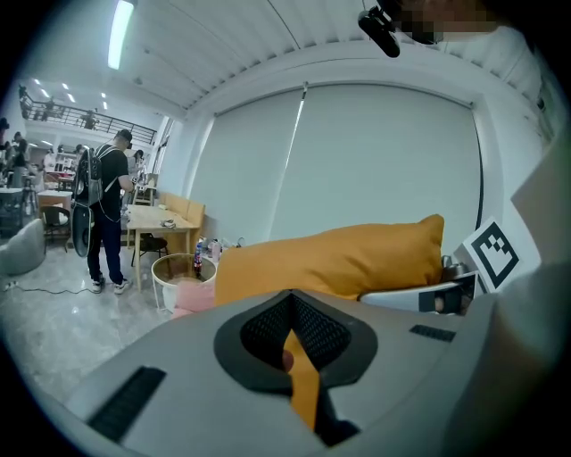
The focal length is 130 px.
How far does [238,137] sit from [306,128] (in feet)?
2.976

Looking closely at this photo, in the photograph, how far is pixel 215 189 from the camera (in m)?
1.621

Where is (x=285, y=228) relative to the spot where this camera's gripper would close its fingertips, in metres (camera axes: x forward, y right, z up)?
(1.053, -0.015, 0.038)

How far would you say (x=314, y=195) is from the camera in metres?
1.052

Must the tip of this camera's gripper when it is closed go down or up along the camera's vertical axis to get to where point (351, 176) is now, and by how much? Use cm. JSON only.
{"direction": "up", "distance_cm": 43.7}

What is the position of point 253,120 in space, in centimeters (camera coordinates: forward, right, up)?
(136.4, -40.0, 130.3)

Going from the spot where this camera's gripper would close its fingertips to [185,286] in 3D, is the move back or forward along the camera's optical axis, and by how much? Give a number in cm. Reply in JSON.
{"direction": "forward", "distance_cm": 54.1}

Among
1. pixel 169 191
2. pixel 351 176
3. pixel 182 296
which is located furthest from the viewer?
pixel 169 191

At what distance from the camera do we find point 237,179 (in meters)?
1.439

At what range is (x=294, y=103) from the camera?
3.709ft

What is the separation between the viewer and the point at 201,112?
165.2cm

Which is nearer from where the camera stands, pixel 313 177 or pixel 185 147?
pixel 313 177

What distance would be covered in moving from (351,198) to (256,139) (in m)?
1.186

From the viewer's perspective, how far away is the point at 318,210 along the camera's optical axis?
1.035 meters

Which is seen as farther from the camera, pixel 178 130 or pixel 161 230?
pixel 178 130

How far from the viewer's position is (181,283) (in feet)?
2.169

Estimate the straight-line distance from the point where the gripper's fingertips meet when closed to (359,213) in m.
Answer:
0.957

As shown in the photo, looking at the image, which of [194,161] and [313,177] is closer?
[313,177]

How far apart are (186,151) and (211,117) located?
0.706m

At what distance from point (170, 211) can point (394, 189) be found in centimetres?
267.2

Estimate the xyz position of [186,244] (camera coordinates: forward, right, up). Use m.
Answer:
(1.391, -1.203, -0.202)

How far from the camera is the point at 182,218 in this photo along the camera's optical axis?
5.158ft

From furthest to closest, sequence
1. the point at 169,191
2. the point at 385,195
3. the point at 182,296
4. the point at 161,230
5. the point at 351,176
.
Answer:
the point at 169,191
the point at 161,230
the point at 351,176
the point at 385,195
the point at 182,296

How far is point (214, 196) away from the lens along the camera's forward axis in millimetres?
1626

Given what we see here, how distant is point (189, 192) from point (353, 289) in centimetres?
250.9

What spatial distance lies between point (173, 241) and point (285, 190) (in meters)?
1.688

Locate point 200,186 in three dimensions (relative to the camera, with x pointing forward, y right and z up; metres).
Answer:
(1.796, -1.307, 0.623)
